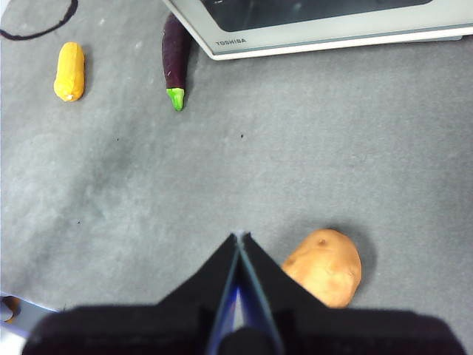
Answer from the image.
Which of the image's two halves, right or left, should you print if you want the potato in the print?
right

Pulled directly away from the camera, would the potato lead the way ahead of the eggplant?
no

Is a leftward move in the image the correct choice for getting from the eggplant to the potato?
no

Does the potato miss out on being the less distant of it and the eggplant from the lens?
no

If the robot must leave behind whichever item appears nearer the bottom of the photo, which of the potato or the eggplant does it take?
the eggplant

